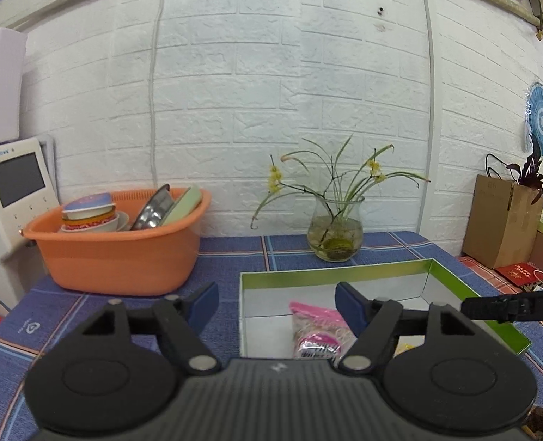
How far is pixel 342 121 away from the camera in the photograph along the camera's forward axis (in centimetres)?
54.2

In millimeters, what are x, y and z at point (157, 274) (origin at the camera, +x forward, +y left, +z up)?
(340, 161, -75)

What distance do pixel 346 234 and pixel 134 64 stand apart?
1.913 ft

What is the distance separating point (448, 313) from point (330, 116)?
533 millimetres

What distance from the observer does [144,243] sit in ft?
1.005

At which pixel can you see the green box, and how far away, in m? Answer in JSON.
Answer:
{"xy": [460, 288], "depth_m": 0.271}

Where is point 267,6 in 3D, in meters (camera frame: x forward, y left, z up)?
(0.438, 0.015, 0.472)

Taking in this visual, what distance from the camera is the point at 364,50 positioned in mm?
488

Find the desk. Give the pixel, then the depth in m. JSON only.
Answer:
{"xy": [231, 256], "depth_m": 0.507}

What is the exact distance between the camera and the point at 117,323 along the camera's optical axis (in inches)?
2.90

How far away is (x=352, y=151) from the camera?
56.6cm

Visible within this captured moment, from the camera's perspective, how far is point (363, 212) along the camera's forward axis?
61.8 centimetres

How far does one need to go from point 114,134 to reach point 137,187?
138 mm

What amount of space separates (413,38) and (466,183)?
1.449ft

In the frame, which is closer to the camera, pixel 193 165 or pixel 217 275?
pixel 217 275

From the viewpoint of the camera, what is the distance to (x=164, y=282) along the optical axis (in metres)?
0.353

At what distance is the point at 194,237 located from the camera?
16.44 inches

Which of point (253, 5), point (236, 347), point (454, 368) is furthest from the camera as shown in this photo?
point (253, 5)

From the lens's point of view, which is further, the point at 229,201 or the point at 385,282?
the point at 229,201
